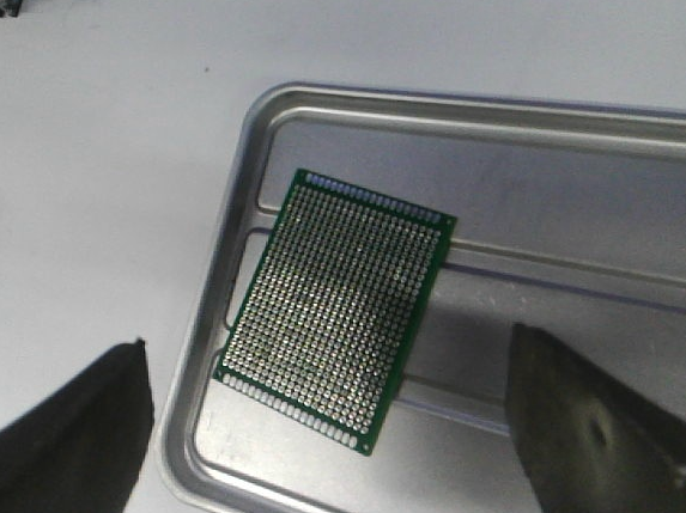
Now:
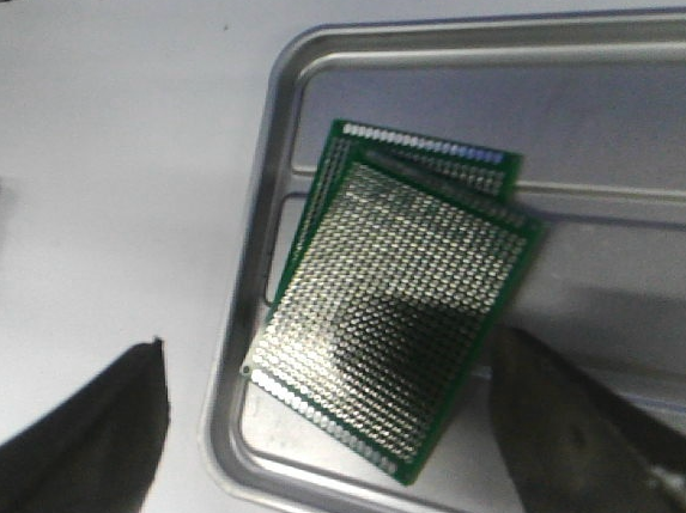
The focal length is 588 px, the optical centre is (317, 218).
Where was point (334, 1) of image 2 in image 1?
[308, 58]
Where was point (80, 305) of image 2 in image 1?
[52, 315]
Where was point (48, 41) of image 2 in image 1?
[38, 60]
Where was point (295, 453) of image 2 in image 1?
[240, 466]
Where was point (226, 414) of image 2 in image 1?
[182, 425]
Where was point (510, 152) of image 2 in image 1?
[447, 214]
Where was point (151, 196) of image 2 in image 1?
[126, 219]
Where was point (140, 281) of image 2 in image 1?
[110, 297]
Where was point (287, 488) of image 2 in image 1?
[232, 496]
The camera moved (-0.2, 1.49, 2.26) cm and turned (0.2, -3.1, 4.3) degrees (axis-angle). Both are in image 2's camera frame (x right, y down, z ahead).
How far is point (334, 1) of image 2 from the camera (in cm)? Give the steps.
Same point in image 1: (308, 58)
Lens distortion: small
Without the rotation = (308, 58) rotated by (-0.2, 3.1, -4.3) degrees = (328, 60)
Shift in y = 60 - 1 = 59 px
Pixels from centre = 60 - 218 = -158 px
Depth = (focal length × move down - pixels from centre × move ahead) / shift = (588 × 1.49 - (-158) × 2.26) / 59 = (876.12 - (-357.08)) / 59 = 1233.2 / 59 = 20.9 cm
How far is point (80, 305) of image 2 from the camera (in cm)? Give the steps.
Same point in image 1: (52, 315)
Lens distortion: small
Without the rotation = (52, 315) rotated by (-0.2, 3.1, -4.3) degrees = (97, 333)
Shift in y = 333 - 305 = 28 px
Pixels from centre = 333 - 218 = 115 px
Depth = (focal length × move down - pixels from centre × move ahead) / shift = (588 × 1.49 - 115 × 2.26) / 28 = (876.12 - 259.9) / 28 = 616.22 / 28 = 22.0 cm
